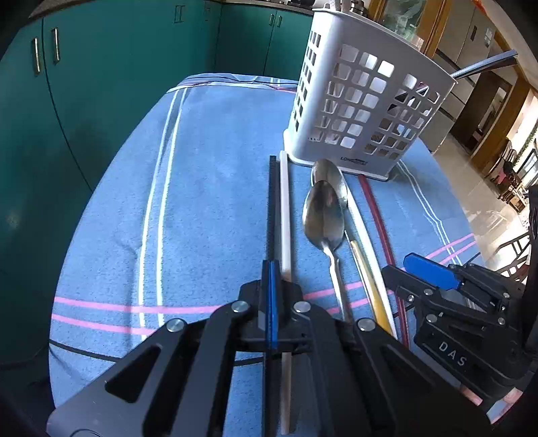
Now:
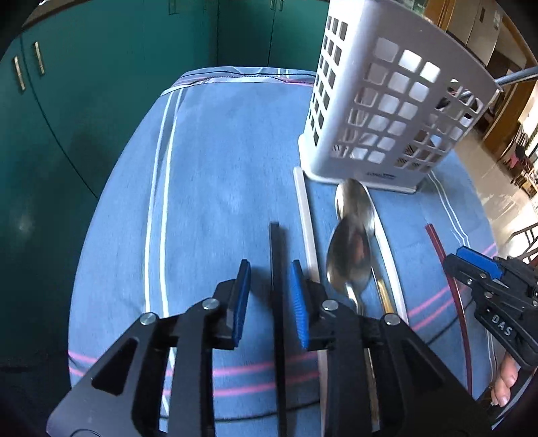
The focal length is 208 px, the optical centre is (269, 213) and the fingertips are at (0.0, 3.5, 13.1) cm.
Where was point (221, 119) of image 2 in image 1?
[219, 114]
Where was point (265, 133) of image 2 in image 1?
[256, 127]
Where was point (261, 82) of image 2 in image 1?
[254, 88]
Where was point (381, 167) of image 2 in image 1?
[352, 152]
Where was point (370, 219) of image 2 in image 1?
[343, 192]
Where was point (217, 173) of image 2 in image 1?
[214, 152]
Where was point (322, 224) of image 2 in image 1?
[300, 195]
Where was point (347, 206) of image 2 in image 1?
[321, 175]
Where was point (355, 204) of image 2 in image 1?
[329, 178]
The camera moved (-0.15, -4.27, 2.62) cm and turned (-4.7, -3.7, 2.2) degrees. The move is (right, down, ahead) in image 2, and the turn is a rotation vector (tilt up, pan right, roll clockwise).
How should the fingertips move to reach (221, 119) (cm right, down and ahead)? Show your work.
Same point in image 1: (219, 114)
Lens distortion: too large to triangulate
Estimated depth ≈ 21.0 cm
Right of the camera ≈ -5.3 cm
Down from the camera ≈ -10.5 cm
Offset = (right, down, depth) - fingertips = (-5.3, -10.5, 21.0) - (0.0, 3.5, 13.1) = (-5.3, -14.0, 7.9) cm
Between the fingers? no
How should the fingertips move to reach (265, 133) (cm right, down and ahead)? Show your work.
Same point in image 1: (256, 127)
Lens distortion: too large to triangulate
Estimated depth ≈ 20.5 cm
Right of the camera ≈ -0.4 cm
Down from the camera ≈ -8.3 cm
Offset = (right, down, depth) - fingertips = (-0.4, -8.3, 20.5) - (0.0, 3.5, 13.1) = (-0.4, -11.8, 7.4) cm
Between the fingers? no
